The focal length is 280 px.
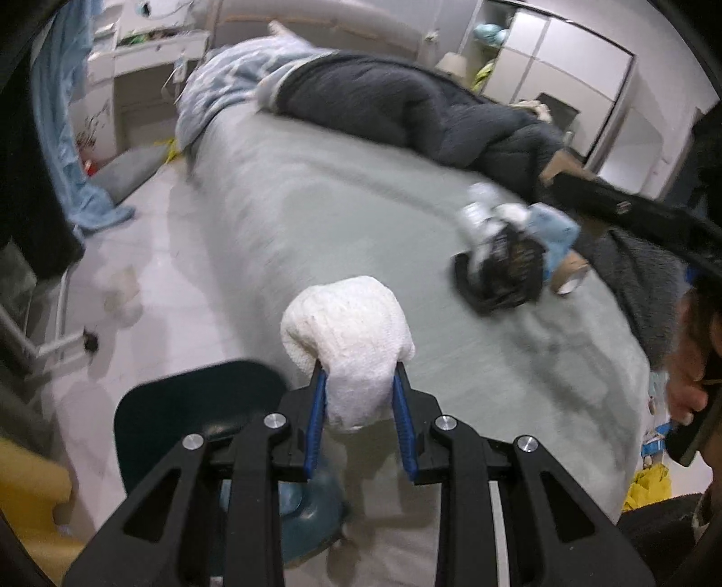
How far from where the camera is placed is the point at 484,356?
16.6cm

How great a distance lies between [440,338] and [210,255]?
2.507 ft

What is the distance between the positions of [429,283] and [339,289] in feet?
0.320

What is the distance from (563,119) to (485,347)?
2.174m

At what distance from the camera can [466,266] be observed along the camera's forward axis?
0.197 metres

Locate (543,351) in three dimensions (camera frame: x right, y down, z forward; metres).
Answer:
(0.145, 0.041, 0.178)

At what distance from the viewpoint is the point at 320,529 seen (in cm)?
19.2

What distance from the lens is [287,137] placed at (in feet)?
1.123

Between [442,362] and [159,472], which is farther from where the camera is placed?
[442,362]

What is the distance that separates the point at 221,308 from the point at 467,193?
0.601m

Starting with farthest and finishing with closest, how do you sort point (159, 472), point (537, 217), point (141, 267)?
point (141, 267)
point (537, 217)
point (159, 472)

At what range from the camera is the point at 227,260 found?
0.387 m

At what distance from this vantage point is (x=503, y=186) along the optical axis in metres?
0.456

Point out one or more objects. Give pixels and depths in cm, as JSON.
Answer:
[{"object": "dark teal bin", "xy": [190, 416], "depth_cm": 24.1}, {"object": "white crumpled tissue wad", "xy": [348, 334], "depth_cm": 11.0}, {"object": "cardboard tube", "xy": [571, 270], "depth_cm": 22.0}]

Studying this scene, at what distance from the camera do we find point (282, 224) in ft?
0.814

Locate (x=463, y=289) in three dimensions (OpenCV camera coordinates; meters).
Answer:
(0.077, -0.007, 0.193)

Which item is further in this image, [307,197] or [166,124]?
[166,124]

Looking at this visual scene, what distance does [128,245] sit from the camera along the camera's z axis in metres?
0.662
